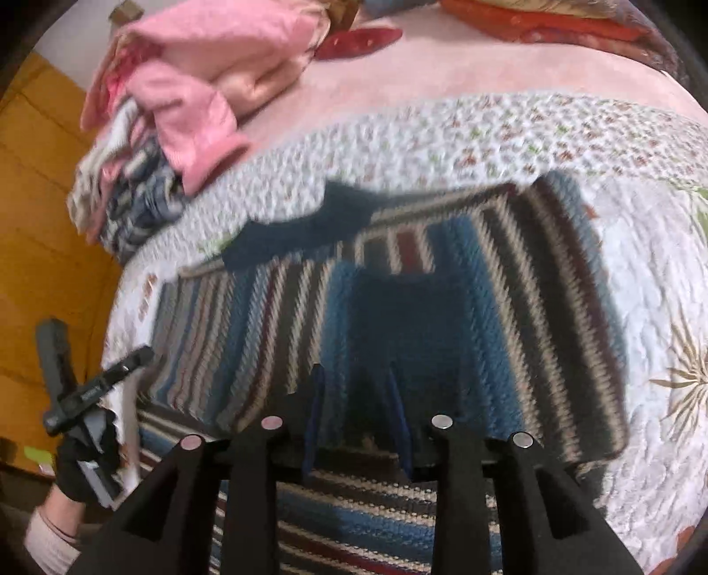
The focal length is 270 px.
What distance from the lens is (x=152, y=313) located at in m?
0.370

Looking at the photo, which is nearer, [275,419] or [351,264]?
[275,419]

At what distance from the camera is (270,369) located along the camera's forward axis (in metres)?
0.195

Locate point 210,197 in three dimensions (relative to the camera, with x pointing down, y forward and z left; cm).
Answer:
(-18.0, 39.9, 24.8)

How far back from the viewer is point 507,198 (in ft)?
0.503

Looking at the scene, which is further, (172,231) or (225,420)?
(172,231)

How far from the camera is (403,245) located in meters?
0.187

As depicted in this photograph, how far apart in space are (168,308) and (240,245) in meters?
0.165

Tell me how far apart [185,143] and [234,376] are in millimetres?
487

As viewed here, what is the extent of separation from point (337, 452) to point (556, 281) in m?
0.172

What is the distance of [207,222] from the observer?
36.8 centimetres

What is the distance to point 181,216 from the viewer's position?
44.4 centimetres

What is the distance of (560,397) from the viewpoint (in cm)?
10.3

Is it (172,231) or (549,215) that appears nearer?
(549,215)

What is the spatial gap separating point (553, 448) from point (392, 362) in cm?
10.8

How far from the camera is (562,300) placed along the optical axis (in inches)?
4.53

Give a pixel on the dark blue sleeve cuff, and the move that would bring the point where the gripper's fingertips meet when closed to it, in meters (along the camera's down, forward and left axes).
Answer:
[407,319], offset (-0.025, 0.037, -0.032)

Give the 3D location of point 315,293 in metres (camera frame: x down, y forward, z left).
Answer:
(-0.006, 0.201, 0.029)
